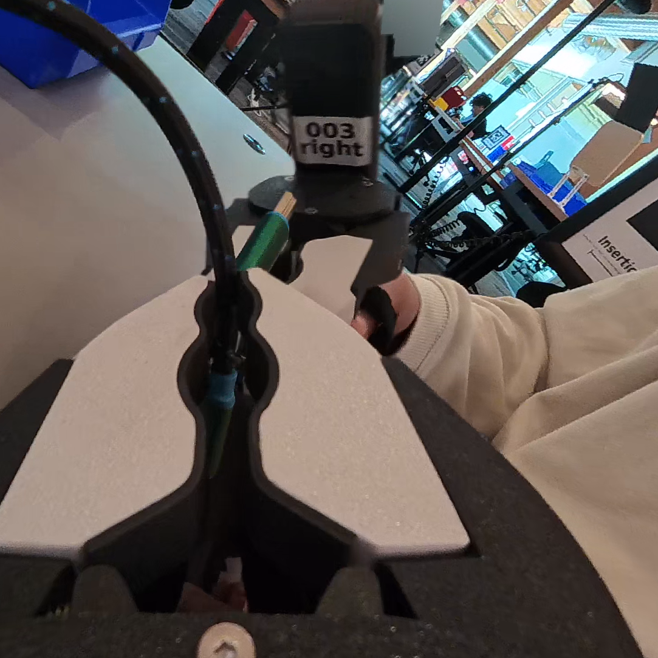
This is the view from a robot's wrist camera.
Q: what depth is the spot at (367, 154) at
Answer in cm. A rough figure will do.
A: 26 cm or so.
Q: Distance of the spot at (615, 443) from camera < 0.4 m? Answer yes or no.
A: yes
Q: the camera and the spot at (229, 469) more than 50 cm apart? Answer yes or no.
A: no
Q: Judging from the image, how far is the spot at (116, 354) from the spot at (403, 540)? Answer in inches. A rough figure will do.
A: About 2 in apart.
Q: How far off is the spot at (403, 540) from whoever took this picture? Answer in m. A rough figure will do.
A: 0.07 m.
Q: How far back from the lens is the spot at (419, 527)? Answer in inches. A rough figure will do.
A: About 3 in.
